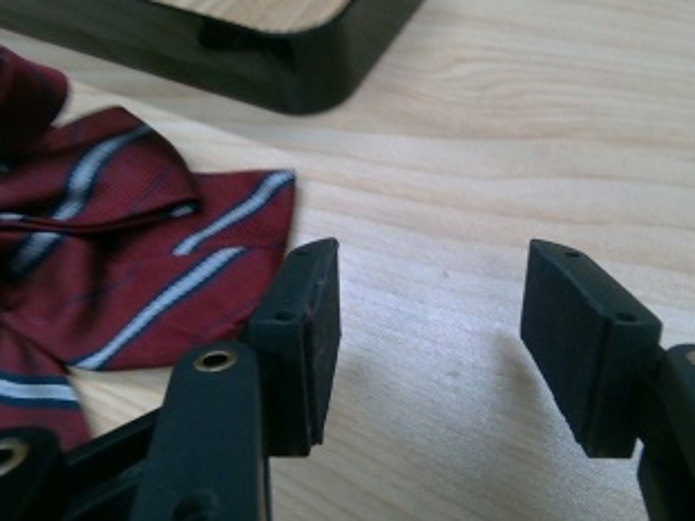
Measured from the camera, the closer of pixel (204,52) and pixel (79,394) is pixel (79,394).
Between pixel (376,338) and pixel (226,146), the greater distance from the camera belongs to pixel (226,146).
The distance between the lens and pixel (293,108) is 0.159m.
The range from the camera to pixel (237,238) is 0.130m.
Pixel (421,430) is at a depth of 0.105m.
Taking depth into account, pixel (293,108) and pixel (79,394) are 0.101m apart.
